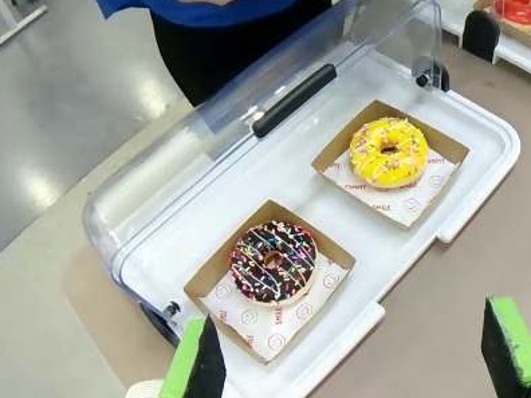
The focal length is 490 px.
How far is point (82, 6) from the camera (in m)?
2.58
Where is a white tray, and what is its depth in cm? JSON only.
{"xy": [156, 263], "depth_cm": 55.0}
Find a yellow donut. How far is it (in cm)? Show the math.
Pixel: (389, 150)
Edges: (350, 153), (428, 153)
Size in pixels = 428 - 350 = 78 px
True size: about 9.2 cm
Distance from the camera = focal length * true size / size in pixels = 490 * 9.2 / 78 = 57.8 cm
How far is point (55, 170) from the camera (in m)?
1.86
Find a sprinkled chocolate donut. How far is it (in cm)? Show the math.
Pixel: (272, 260)
Edges: (232, 252), (312, 272)
Size in pixels = sqrt((312 - 232)^2 + (272 - 252)^2) = 82 px
True size: about 8.9 cm
Distance from the camera = focal length * true size / size in pixels = 490 * 8.9 / 82 = 53.2 cm
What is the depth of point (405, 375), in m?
0.46
